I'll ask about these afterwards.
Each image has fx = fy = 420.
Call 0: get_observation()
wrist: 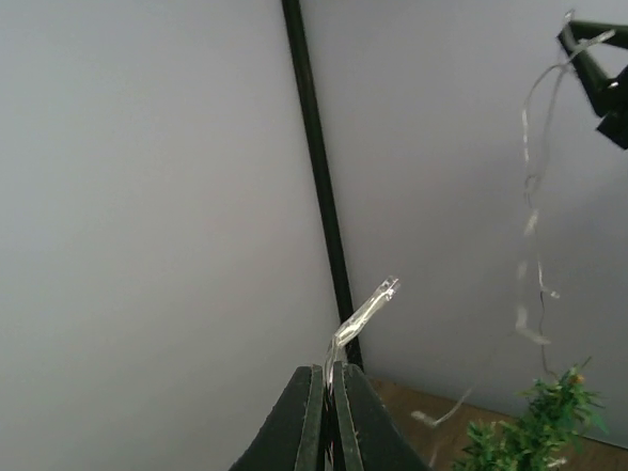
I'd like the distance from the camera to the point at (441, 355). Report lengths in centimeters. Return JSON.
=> {"result_cm": 95.1}
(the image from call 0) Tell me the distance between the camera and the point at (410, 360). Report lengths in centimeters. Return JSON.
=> {"result_cm": 101.2}
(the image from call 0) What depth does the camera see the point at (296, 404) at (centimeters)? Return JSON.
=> {"result_cm": 7.3}
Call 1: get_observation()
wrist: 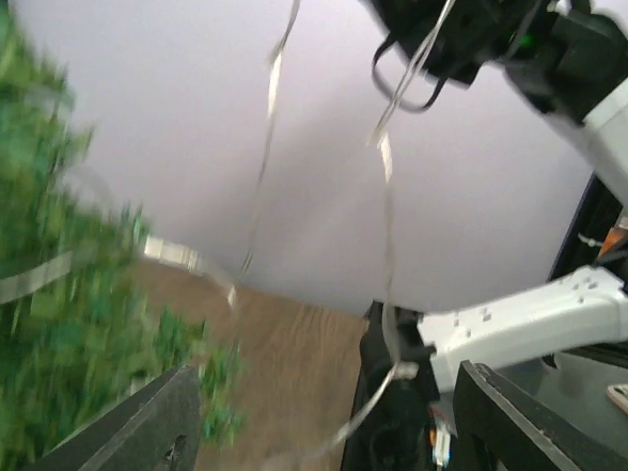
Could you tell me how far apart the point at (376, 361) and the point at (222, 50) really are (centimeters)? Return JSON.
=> {"result_cm": 53.9}
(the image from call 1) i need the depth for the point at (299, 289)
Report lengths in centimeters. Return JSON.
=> {"result_cm": 79.5}
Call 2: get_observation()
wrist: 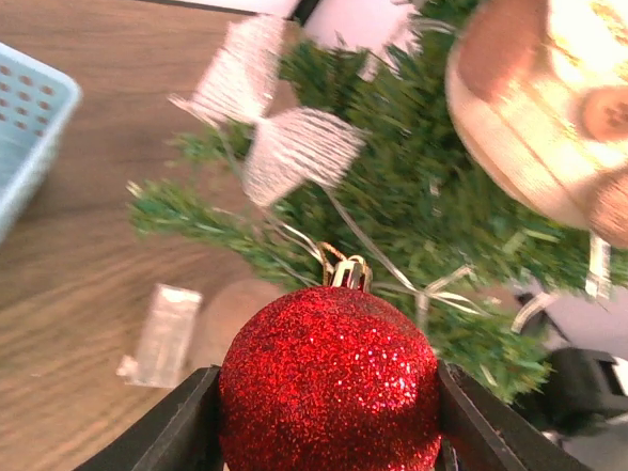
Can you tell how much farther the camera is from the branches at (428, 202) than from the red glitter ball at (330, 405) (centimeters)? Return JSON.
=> {"result_cm": 11.7}
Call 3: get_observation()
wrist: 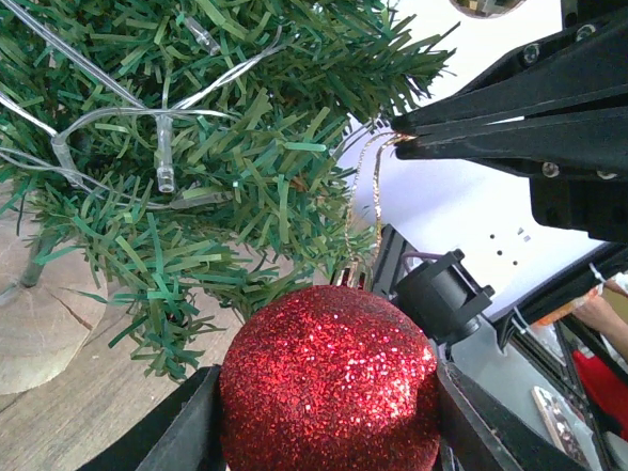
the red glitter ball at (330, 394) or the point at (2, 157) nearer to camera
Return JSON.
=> {"result": "red glitter ball at (330, 394)"}
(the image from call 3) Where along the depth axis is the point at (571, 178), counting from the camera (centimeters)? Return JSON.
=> {"result_cm": 14.3}
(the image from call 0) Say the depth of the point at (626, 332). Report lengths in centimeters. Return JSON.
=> {"result_cm": 68.9}
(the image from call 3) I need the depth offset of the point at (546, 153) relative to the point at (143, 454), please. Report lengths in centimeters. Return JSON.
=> {"result_cm": 5.1}
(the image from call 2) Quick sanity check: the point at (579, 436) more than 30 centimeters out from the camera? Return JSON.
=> {"result": true}
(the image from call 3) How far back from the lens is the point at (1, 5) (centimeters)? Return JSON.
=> {"result_cm": 15.0}
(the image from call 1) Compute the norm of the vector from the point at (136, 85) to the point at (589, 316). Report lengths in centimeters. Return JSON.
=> {"result_cm": 74.0}
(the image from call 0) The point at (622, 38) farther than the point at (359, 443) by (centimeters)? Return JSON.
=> {"result_cm": 25.1}
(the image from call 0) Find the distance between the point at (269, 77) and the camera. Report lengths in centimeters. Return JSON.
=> {"result_cm": 88.4}
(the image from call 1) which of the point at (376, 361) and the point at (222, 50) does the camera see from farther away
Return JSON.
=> {"result": "point at (222, 50)"}
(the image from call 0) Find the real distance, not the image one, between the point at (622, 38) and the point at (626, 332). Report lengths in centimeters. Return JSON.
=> {"result_cm": 57.4}
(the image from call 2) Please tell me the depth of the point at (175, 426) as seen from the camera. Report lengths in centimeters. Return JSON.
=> {"result_cm": 6.5}
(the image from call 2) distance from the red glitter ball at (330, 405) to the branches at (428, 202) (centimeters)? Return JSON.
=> {"result_cm": 13.4}
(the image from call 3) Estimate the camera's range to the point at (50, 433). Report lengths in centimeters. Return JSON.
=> {"result_cm": 25.2}
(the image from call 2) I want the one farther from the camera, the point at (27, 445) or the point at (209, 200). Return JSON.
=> {"result": "point at (209, 200)"}
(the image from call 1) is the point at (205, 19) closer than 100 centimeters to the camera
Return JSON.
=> {"result": true}
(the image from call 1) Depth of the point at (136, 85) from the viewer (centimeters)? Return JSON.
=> {"result_cm": 72.6}
